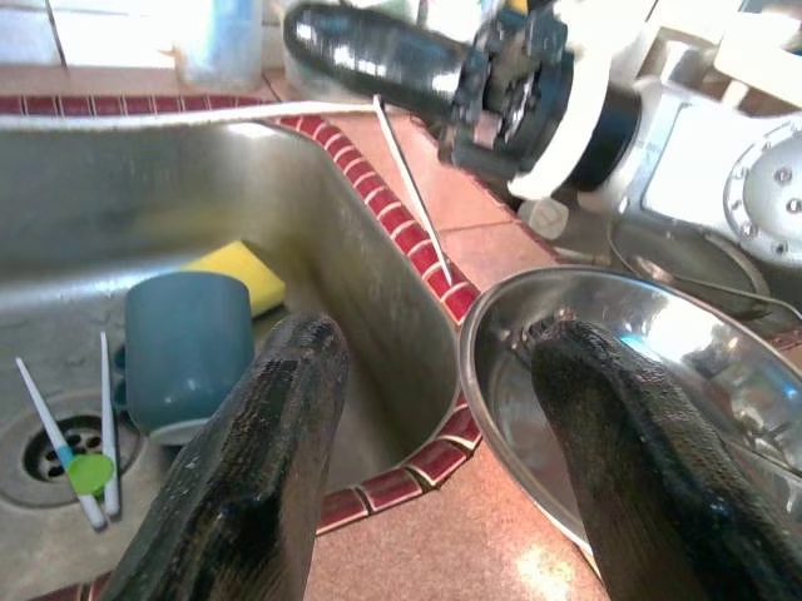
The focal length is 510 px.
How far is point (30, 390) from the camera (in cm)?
34.2
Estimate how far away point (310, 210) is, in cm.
39.5
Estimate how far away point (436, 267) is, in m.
0.27
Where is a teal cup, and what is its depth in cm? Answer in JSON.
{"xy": [188, 318], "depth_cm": 31.3}
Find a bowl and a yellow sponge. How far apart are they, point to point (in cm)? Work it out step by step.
Bowl: at (744, 388), depth ≈ 20.4 cm
Yellow sponge: at (234, 262), depth ≈ 42.2 cm
Gap across the image ≈ 28.9 cm
Depth gap = 42.2 − 20.4 = 21.8 cm
Distance = √(gap across the image² + depth gap²) = √(28.9² + 21.8²) = 36.2 cm
